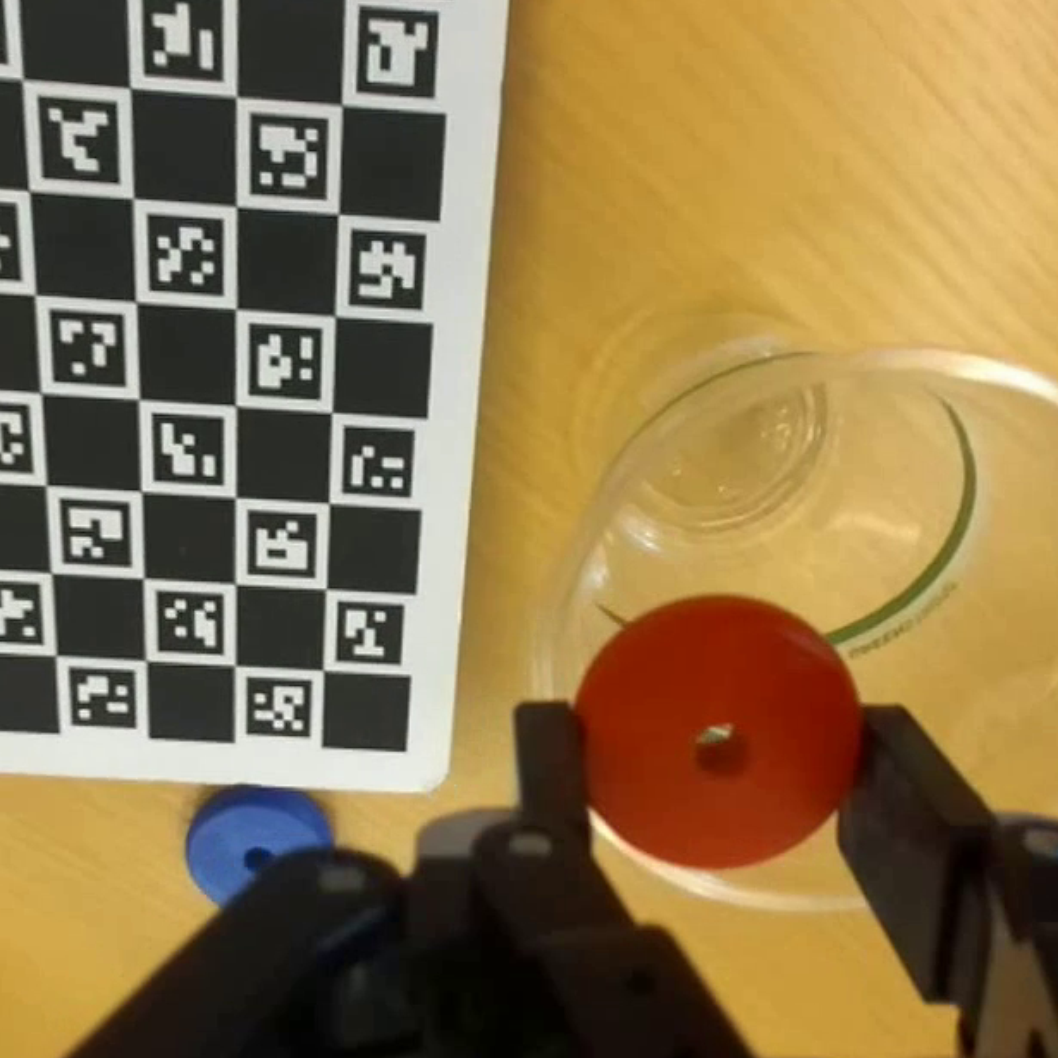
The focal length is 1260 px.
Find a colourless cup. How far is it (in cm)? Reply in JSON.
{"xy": [1039, 587], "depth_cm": 30.4}
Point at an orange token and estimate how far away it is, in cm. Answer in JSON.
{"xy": [718, 666], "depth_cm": 16.1}
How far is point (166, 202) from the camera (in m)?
0.247
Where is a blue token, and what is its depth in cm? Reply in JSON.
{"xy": [239, 835], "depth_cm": 31.9}
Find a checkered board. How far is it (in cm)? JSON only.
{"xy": [456, 501], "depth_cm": 27.2}
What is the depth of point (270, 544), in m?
0.275
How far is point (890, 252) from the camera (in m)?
0.268
